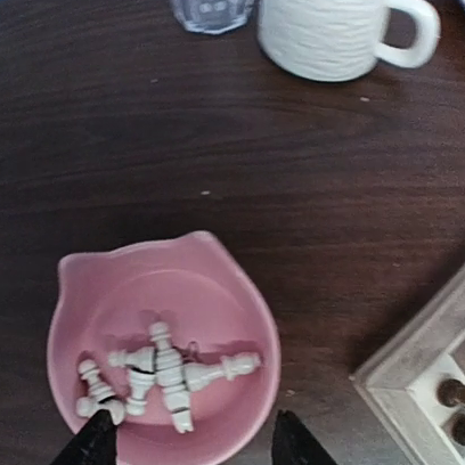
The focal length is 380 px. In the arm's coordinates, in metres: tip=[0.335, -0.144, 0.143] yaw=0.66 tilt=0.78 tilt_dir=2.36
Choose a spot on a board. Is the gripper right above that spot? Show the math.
Board: at (430, 351)
Where the gripper would land: (221, 395)
Offset right in the picture ≈ 0.122 m
Offset up in the picture ≈ 0.017 m
Picture right, in the arm's axes = (cos(yaw), sin(yaw)) = (cos(0.66), sin(0.66)) = (0.790, 0.613)
Picture up, in the arm's axes = (-sin(yaw), cos(yaw)) = (-0.613, 0.790)
Move = offset right · picture right + offset up · picture up = 0.122 · (0.790, 0.613) + 0.017 · (-0.613, 0.790) = (0.086, 0.088) m
New position = tip + move = (0.335, -0.144) + (0.086, 0.088) = (0.421, -0.056) m
Distance to move = √(0.086² + 0.088²) = 0.123 m
Lined up (within 0.02 m)? 0.123 ≥ 0.02, so no
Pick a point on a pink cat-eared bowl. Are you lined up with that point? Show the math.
Pink cat-eared bowl: at (185, 282)
Where the gripper would land: (221, 395)
Offset right in the picture ≈ -0.021 m
Offset up in the picture ≈ 0.067 m
Picture right, in the arm's axes = (cos(yaw), sin(yaw)) = (cos(0.66), sin(0.66)) = (0.790, 0.613)
Picture up, in the arm's axes = (-sin(yaw), cos(yaw)) = (-0.613, 0.790)
Move = offset right · picture right + offset up · picture up = -0.021 · (0.790, 0.613) + 0.067 · (-0.613, 0.790) = (-0.058, 0.040) m
New position = tip + move = (0.335, -0.144) + (-0.058, 0.040) = (0.277, -0.104) m
Distance to move = √((-0.058)² + 0.040²) = 0.070 m
Lined up (within 0.02 m)? 0.070 ≥ 0.02, so no
